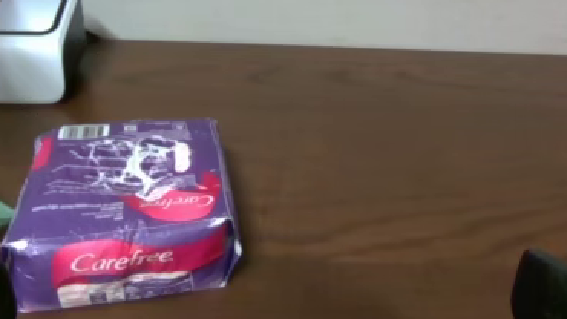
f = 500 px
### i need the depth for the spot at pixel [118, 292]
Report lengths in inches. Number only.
10.9

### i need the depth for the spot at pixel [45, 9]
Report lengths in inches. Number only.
17.9

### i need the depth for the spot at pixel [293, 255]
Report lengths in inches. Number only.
12.8

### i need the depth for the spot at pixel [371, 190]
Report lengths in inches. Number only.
15.1

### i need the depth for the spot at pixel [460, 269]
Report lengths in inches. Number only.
12.9

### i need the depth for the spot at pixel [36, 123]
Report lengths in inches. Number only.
16.9

